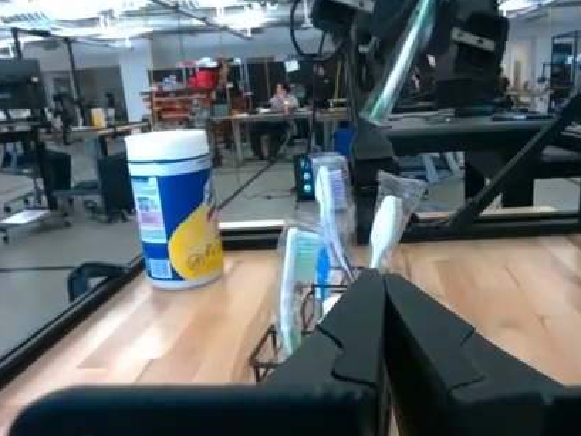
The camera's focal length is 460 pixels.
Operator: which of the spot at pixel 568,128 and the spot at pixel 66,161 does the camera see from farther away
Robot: The spot at pixel 66,161
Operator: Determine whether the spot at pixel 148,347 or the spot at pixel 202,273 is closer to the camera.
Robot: The spot at pixel 148,347
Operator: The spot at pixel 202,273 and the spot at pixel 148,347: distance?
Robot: About 16.2 cm
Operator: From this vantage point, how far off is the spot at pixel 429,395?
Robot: About 6.7 cm
